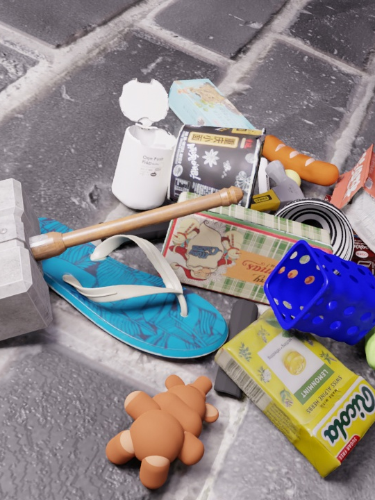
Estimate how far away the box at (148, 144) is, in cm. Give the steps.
Opposite edges: (152, 79), (140, 210)
True size ~ 18.4 cm
Size in pixels = sqrt((152 - 140)**2 + (210 - 79)**2) = 132 px
Focal length ~ 640 px
Distance = focal length * true size / size in pixels = 640 * 18.4 / 132 = 89.2 cm
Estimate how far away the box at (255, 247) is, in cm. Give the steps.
Opposite edges: (185, 216), (330, 252)
True size ~ 19.0 cm
Size in pixels = sqrt((330 - 185)**2 + (252 - 216)**2) = 149 px
Distance = focal length * true size / size in pixels = 640 * 19.0 / 149 = 81.6 cm
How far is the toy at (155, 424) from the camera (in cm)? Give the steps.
Opposite edges: (200, 376), (154, 489)
True size ~ 12.4 cm
Size in pixels = sqrt((200 - 154)**2 + (489 - 376)**2) = 122 px
Distance = focal length * true size / size in pixels = 640 * 12.4 / 122 = 65.0 cm
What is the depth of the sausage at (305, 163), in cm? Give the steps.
Opposite edges: (263, 145), (336, 181)
True size ~ 13.5 cm
Size in pixels = sqrt((336 - 263)**2 + (181 - 145)**2) = 81 px
Distance = focal length * true size / size in pixels = 640 * 13.5 / 81 = 106.7 cm
